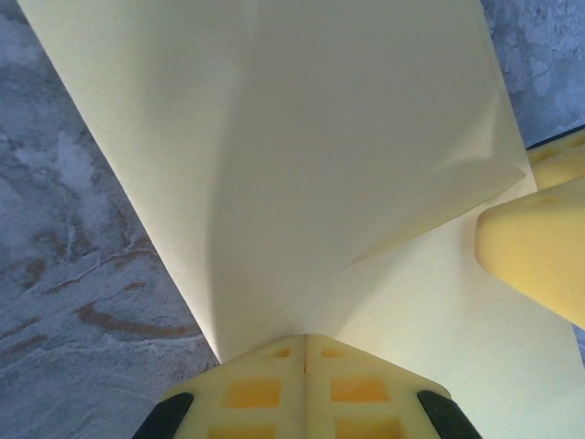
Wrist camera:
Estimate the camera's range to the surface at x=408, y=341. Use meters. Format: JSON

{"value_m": 0.106}

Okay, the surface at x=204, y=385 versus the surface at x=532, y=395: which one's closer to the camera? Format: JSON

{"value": "surface at x=204, y=385"}

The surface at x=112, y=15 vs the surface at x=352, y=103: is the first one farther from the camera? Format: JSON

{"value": false}

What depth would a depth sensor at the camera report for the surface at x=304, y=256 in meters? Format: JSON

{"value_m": 0.087}

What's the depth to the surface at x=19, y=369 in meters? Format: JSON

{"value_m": 0.063}

